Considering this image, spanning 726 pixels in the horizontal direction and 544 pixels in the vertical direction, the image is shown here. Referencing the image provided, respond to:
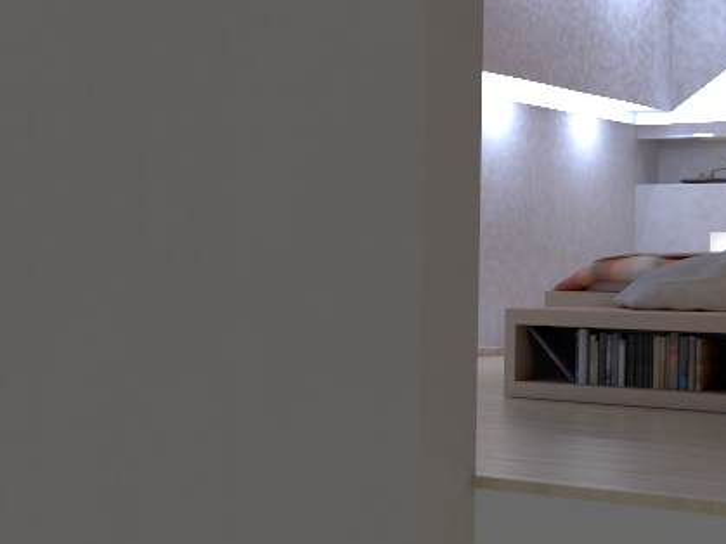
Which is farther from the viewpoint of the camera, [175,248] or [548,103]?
[548,103]

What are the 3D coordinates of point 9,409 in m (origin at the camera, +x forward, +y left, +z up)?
(3.85, 0.88, -0.34)

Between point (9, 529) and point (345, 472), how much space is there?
107 centimetres

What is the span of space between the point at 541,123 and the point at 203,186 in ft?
16.0

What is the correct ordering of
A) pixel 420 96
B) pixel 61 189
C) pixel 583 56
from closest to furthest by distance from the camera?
pixel 420 96 < pixel 61 189 < pixel 583 56

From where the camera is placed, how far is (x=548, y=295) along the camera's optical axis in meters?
5.91

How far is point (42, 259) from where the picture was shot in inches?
149

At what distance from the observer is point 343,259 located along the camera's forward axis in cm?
323

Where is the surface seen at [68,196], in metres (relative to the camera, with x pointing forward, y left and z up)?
(3.73, 0.71, 0.18)

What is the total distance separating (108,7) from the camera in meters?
3.66

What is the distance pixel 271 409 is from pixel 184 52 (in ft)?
2.76

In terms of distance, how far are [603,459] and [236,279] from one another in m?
0.95

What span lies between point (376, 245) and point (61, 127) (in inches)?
39.1

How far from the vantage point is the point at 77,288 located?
12.2 ft

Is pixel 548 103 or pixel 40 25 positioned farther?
pixel 548 103

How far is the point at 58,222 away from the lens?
3.75 m

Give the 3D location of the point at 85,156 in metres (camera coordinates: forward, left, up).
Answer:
(3.70, 0.66, 0.28)

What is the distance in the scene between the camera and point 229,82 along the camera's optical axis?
3424 millimetres

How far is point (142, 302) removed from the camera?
3.58 meters

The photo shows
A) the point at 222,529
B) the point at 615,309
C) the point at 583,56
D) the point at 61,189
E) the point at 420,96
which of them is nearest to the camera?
the point at 420,96

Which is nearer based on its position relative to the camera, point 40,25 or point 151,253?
point 151,253

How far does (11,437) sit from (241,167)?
0.98 m

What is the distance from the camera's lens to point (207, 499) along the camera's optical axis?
11.3 ft
